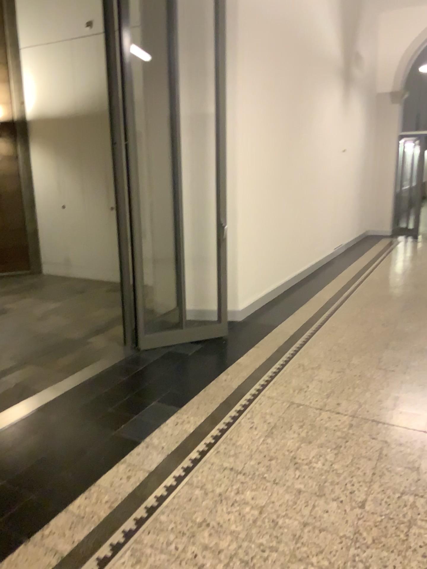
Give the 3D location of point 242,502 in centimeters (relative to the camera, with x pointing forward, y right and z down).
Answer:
(213, 14, 102)

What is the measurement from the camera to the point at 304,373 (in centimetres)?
346

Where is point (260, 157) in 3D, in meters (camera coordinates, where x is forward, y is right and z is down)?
(4.73, 0.48, -1.21)

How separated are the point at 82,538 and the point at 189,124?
11.5 ft

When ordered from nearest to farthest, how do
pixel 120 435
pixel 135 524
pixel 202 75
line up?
pixel 135 524 < pixel 120 435 < pixel 202 75

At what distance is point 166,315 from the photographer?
4.40 metres

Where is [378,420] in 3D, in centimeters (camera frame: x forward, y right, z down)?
(281, 99, 85)

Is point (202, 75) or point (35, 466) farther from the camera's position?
point (202, 75)

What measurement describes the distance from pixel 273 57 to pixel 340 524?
4242mm

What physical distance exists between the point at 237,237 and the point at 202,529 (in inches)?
117

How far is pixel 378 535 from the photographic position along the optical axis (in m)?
1.93

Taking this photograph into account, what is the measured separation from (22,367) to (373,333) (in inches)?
118

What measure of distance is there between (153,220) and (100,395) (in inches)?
84.2

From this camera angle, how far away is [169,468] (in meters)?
2.37

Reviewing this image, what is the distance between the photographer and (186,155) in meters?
4.43

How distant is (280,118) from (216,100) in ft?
4.29

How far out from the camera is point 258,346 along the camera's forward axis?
396 cm

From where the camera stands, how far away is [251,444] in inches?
101

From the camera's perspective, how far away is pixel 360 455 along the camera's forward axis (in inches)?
97.1

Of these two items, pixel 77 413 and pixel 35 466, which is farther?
pixel 77 413

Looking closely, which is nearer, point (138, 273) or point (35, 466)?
point (35, 466)

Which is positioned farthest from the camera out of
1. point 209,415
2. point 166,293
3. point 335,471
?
point 166,293

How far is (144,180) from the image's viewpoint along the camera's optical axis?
4.69m
